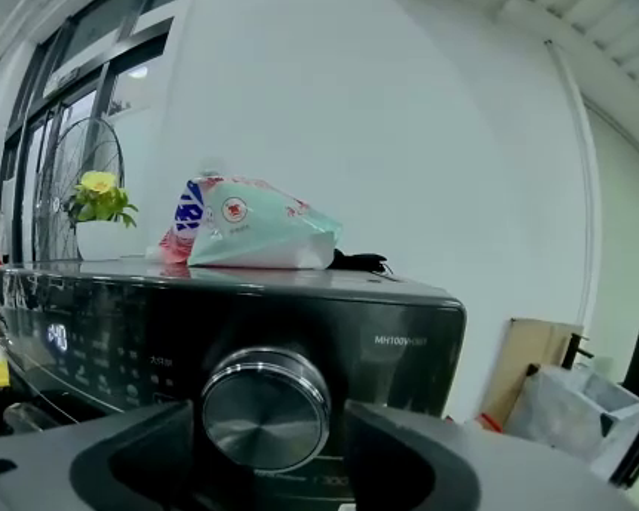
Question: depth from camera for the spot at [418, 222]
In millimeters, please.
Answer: 894

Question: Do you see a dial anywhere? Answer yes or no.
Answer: Yes

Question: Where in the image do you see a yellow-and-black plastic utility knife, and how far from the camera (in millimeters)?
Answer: Not in the image

